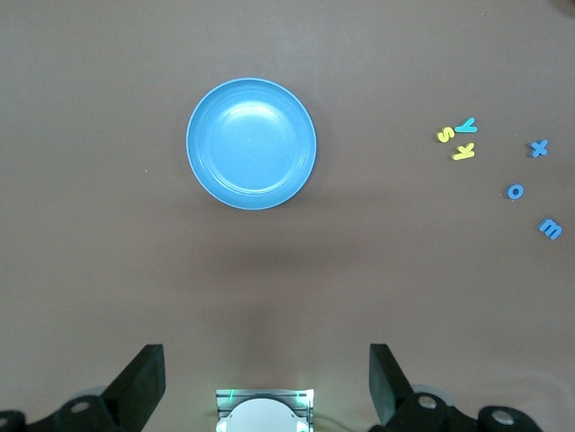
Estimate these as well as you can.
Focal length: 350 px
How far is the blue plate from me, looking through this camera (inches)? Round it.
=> The blue plate sits about 21 in away.
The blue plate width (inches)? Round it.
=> My estimate is 8 in.
